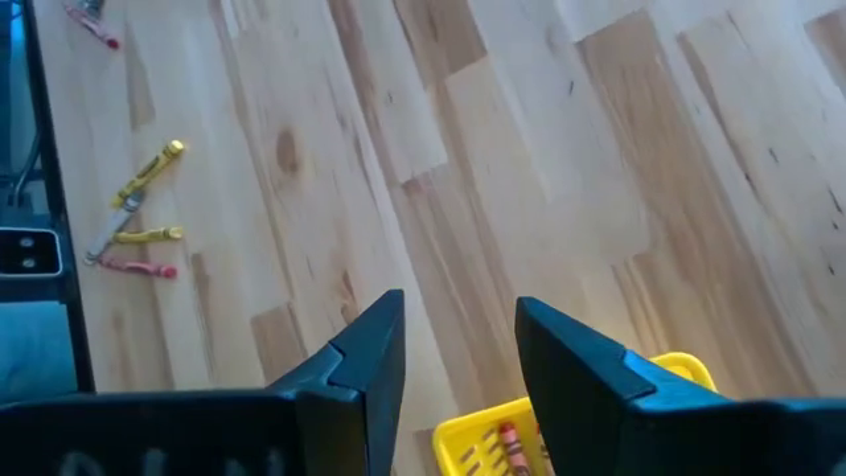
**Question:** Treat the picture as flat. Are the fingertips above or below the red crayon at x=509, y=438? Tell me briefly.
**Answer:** The fingertips appear above the red crayon at x=509, y=438 in the picture.

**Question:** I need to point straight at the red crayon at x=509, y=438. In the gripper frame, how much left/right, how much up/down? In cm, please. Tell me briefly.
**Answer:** Move 3.0 cm right and 11.9 cm down.

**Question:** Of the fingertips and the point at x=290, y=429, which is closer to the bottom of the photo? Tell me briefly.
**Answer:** The point at x=290, y=429 is closer to the bottom edge than the fingertips.

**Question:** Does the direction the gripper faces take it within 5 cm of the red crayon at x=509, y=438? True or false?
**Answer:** false

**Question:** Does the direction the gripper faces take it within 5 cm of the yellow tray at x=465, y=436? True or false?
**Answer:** false

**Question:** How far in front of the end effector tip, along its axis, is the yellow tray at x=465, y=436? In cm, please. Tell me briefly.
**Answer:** 6.1 cm more.

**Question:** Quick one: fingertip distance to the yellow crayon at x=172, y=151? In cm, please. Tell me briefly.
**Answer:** Something like 33.1 cm.

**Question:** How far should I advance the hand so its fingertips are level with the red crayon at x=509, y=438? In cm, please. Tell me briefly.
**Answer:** Estimated 7.5 cm.

